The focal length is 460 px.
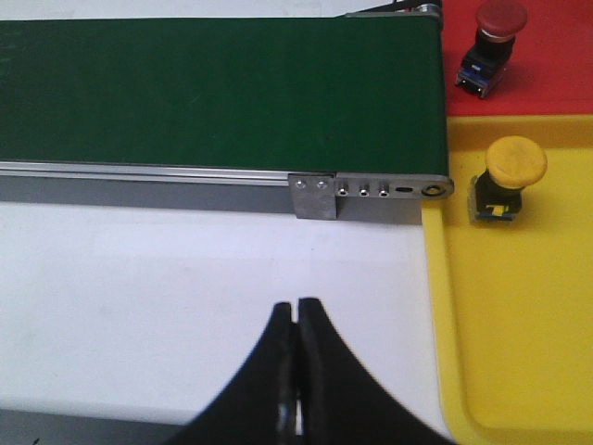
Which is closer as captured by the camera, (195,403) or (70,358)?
(195,403)

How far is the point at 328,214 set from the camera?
1.204ft

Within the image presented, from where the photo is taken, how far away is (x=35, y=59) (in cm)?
39.5

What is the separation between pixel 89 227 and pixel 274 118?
7.58 inches

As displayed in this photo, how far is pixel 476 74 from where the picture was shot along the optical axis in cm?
39.3

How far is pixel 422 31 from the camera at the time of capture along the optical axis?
0.363 m

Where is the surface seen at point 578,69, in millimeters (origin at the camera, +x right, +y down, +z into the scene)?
(256, -128, 413)

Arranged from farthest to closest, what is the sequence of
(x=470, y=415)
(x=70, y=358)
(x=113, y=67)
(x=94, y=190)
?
(x=94, y=190), (x=113, y=67), (x=70, y=358), (x=470, y=415)

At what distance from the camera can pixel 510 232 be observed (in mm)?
353

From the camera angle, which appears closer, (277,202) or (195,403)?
(195,403)

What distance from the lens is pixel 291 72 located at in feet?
1.172

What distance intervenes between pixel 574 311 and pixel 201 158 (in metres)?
0.286

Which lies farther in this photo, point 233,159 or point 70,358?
point 70,358

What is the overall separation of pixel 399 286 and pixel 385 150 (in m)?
0.105

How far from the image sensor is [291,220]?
380 mm

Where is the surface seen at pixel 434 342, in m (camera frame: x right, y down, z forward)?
(0.094, 0.087, 0.306)

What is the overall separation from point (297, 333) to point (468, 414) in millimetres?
242

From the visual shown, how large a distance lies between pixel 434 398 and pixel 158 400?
0.631ft

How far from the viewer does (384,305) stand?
342 mm

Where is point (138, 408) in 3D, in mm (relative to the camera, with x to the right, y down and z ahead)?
(-111, 140, 328)

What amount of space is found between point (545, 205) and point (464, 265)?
0.270 ft

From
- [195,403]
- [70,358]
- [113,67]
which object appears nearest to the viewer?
[195,403]

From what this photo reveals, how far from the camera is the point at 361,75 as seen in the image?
35.0 cm
